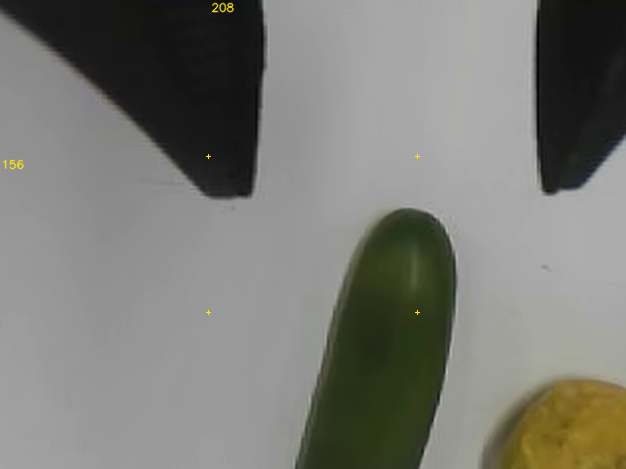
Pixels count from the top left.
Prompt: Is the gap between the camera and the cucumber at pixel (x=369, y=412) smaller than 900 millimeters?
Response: Yes.

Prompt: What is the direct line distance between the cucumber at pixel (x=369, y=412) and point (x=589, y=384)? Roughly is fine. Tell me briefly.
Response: I get 90 millimeters.

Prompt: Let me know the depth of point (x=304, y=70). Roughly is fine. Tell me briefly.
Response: Its depth is about 358 millimeters.

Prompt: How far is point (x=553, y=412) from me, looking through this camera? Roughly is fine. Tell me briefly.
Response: About 369 millimeters from the camera.

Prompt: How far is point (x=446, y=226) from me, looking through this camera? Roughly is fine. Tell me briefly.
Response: Depth: 376 millimeters.

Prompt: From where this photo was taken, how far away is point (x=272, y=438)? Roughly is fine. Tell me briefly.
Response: About 408 millimeters from the camera.

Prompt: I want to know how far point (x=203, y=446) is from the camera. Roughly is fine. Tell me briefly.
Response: I'd say 410 millimeters.

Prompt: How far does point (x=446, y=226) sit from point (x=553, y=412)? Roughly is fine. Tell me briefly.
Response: I'd say 84 millimeters.

